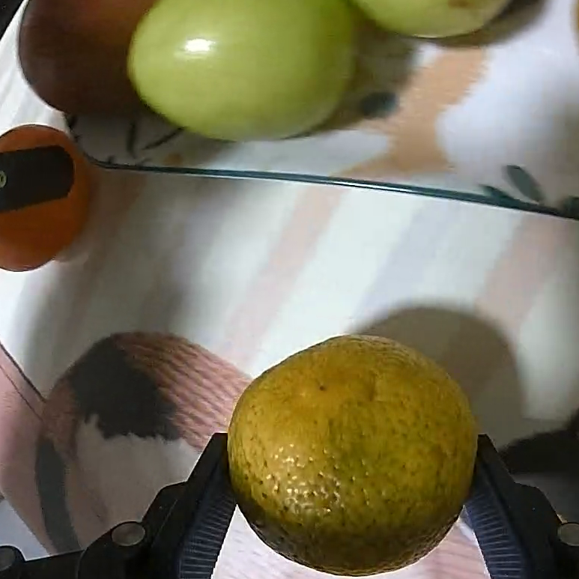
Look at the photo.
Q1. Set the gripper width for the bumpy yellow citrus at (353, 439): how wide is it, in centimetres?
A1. Around 4.8 cm

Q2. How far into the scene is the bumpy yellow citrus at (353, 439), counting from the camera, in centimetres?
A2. Around 7.7 cm

